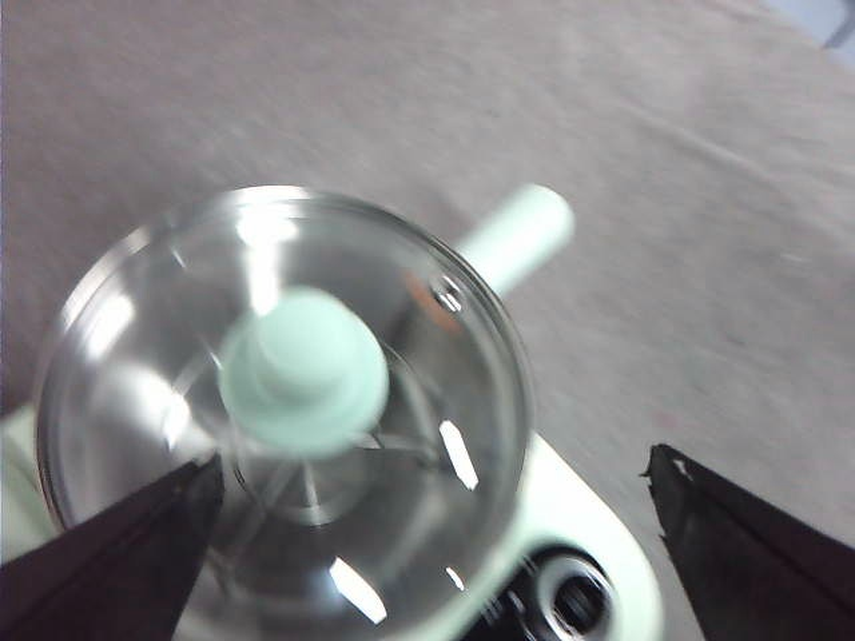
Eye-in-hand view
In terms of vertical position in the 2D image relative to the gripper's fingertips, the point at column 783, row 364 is further up.
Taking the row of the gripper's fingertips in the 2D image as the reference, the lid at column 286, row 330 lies above it.
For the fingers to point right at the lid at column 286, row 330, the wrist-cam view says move up.
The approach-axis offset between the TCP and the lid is 5.0 centimetres.
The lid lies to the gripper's left.
